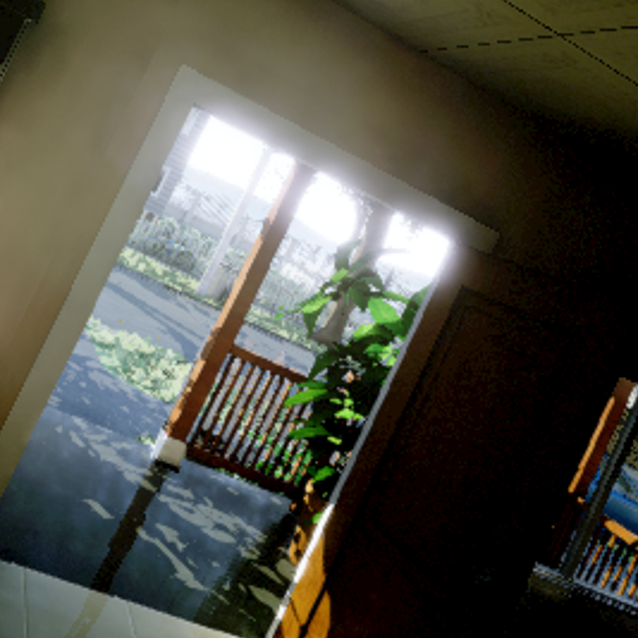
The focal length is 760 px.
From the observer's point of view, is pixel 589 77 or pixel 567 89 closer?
pixel 589 77

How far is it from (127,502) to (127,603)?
100 centimetres

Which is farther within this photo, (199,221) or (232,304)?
(199,221)

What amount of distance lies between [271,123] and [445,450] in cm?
155

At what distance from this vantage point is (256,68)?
3.14 meters

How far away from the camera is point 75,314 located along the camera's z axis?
3.12 meters

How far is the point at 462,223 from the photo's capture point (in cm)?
372

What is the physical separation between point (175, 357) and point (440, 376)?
26.1 ft

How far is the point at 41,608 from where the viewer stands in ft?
10.8

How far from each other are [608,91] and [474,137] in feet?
2.50

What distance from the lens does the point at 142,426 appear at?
762 centimetres

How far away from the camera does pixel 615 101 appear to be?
10.00ft

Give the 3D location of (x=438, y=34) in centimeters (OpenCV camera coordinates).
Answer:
(49, -118, 309)

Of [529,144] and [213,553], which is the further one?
[213,553]

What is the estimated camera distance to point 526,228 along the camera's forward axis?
388 centimetres

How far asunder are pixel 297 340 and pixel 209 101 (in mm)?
17586

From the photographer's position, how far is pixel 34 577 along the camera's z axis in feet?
11.3

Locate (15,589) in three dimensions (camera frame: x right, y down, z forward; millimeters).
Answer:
(-1258, 1075, 3290)

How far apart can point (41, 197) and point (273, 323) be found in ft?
60.9

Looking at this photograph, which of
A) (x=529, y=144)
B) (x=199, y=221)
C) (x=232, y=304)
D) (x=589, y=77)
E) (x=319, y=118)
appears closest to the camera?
(x=589, y=77)

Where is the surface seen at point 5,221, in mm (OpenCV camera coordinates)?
(-1256, -386, 2917)

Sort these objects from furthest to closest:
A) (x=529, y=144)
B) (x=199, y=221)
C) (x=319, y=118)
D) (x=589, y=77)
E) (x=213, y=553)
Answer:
(x=199, y=221), (x=213, y=553), (x=529, y=144), (x=319, y=118), (x=589, y=77)

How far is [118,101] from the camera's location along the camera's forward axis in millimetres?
2956
